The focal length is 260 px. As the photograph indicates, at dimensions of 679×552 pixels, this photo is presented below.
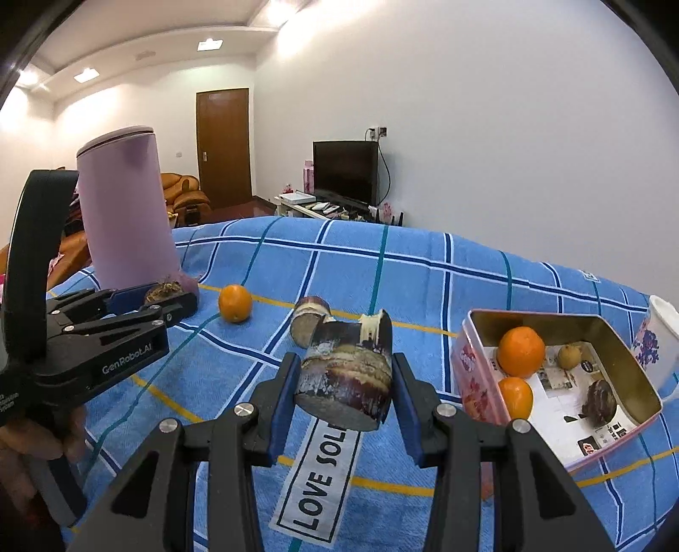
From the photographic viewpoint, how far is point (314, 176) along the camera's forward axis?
2.11 metres

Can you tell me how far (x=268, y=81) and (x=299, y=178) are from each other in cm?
181.3

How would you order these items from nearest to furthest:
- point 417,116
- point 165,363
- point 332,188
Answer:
point 165,363, point 417,116, point 332,188

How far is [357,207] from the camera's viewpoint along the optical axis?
171.9 centimetres

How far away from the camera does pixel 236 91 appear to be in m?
3.08

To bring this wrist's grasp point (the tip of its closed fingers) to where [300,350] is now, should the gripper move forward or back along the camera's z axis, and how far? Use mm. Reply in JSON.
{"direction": "forward", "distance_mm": 98}

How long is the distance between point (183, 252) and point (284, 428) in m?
0.40

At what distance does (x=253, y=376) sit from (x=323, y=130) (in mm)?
2438

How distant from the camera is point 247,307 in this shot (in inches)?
9.97

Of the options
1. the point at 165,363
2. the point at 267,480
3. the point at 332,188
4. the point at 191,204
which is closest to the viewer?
the point at 267,480

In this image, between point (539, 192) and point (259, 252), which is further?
point (539, 192)

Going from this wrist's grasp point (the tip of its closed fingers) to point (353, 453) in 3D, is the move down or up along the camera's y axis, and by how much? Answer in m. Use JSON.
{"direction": "down", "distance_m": 0.066}

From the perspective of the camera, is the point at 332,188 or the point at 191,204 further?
the point at 191,204

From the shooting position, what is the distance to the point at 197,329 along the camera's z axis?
0.23m

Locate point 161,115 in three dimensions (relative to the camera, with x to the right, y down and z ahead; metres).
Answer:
(-2.771, -2.710, 2.563)

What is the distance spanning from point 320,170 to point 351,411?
2.21 metres

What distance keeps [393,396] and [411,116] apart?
169.4cm

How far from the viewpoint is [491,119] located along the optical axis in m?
0.91

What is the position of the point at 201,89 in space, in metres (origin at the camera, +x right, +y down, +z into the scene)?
(-2.219, -3.210, 2.732)

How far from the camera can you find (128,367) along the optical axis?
0.292 feet

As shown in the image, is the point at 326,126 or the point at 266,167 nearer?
the point at 326,126

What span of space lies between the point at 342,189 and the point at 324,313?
182.7 centimetres

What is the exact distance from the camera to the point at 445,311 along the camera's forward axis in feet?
0.86

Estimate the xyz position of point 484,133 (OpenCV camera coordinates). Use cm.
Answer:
(71.1, -79.5, 98.2)

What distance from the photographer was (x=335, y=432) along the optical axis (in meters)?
0.16

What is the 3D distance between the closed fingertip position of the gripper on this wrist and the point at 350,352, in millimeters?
35

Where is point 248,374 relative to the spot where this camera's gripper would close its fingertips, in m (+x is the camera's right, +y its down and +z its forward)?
(-0.078, 0.030, 0.068)
